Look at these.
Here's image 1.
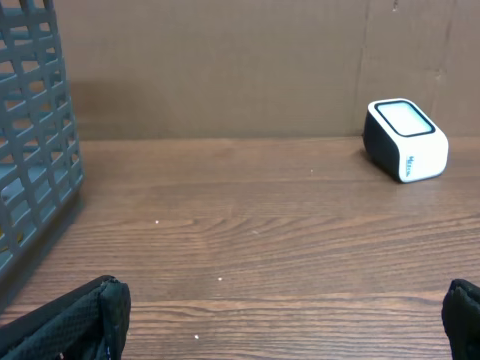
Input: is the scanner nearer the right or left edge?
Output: right
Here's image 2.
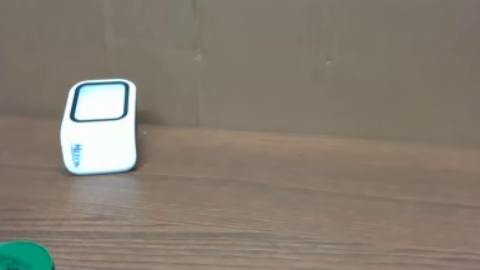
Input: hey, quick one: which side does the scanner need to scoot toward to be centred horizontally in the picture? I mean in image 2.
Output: right
